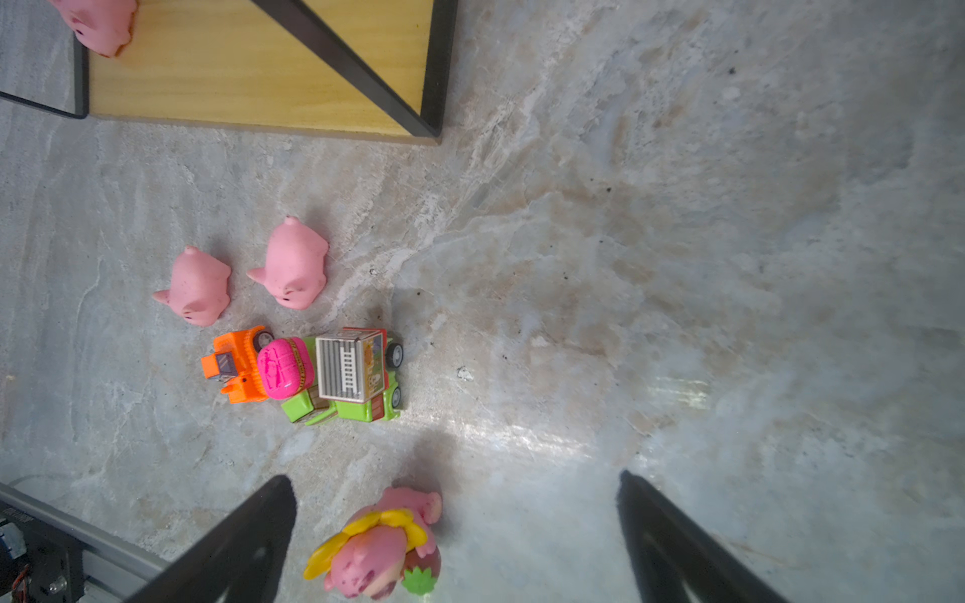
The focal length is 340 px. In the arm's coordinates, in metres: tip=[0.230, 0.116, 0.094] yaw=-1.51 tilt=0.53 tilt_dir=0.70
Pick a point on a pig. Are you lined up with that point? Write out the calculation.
Pig: pixel (196, 296)
Going straight down, the gripper lands at: (508, 397)
Error right in the picture ~ -0.192 m
Error up in the picture ~ 0.047 m
Picture right, in the arm's axes = (cos(yaw), sin(yaw)) = (cos(-1.51), sin(-1.51)) = (0.061, -0.998)
Picture up, in the arm's axes = (-sin(yaw), cos(yaw)) = (0.998, 0.061)
Move = error right * picture right + error up * picture up = -0.192 * (0.061, -0.998) + 0.047 * (0.998, 0.061) = (0.035, 0.194) m
New position = tip + move = (0.230, 0.116) + (0.035, 0.194) = (0.265, 0.310) m
Length of the move = sqrt(0.035**2 + 0.194**2) = 0.197 m
Lined up (within 0.02 m)? 0.197 >= 0.02, so no
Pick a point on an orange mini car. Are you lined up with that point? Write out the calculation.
Orange mini car: pixel (229, 365)
Going straight down, the gripper lands at: (508, 397)
Error right in the picture ~ -0.160 m
Error up in the picture ~ 0.009 m
Picture right, in the arm's axes = (cos(yaw), sin(yaw)) = (cos(-1.51), sin(-1.51)) = (0.061, -0.998)
Picture up, in the arm's axes = (-sin(yaw), cos(yaw)) = (0.998, 0.061)
Move = error right * picture right + error up * picture up = -0.160 * (0.061, -0.998) + 0.009 * (0.998, 0.061) = (-0.001, 0.160) m
New position = tip + move = (0.230, 0.116) + (-0.001, 0.160) = (0.229, 0.276) m
Length of the move = sqrt((-0.001)**2 + 0.160**2) = 0.160 m
Lined up (within 0.02 m)? 0.160 >= 0.02, so no
